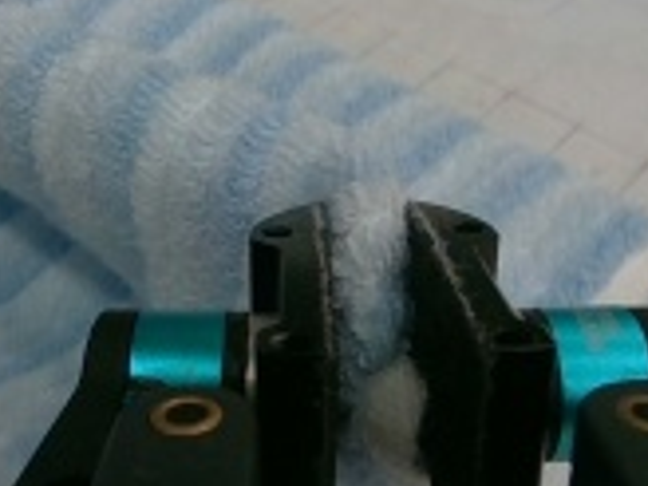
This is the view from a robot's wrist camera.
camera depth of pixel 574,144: 216 millimeters.
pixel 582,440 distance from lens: 68 millimeters.
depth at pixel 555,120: 222 millimeters.
